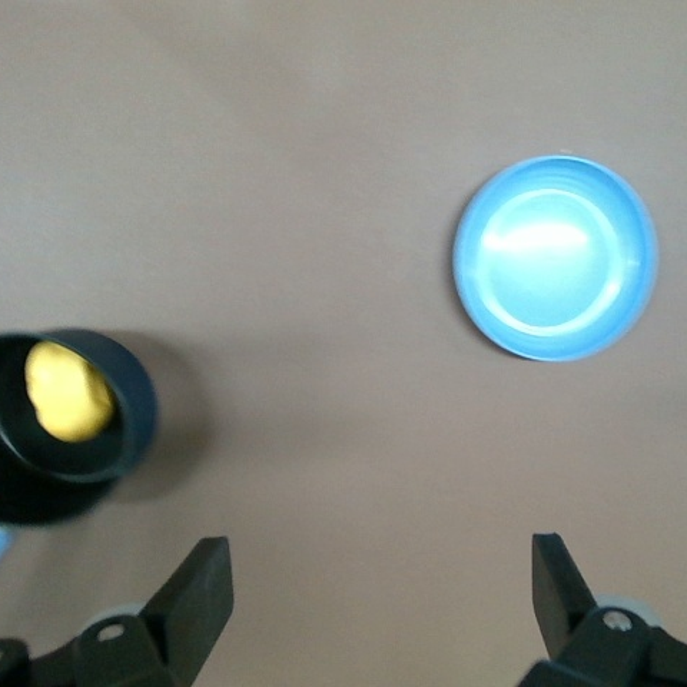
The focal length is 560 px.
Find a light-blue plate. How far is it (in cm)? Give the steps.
Position in the image: (556, 242)
Endpoints: (556, 156), (556, 359)
Size in the image = 359 - 156 = 203 px
Real size ≈ 19.6 cm
Distance = focal length × real size / size in the image = 560 × 19.6 / 203 = 54.1 cm
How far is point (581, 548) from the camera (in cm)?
60.5
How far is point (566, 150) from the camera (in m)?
0.54
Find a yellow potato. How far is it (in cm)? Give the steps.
Position in the image: (69, 394)
Endpoints: (28, 356), (102, 430)
Size in the image = √((102 - 28)² + (430 - 356)²) = 105 px
Real size ≈ 8.9 cm
Distance = focal length × real size / size in the image = 560 × 8.9 / 105 = 47.5 cm
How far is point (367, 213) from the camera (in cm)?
53.7
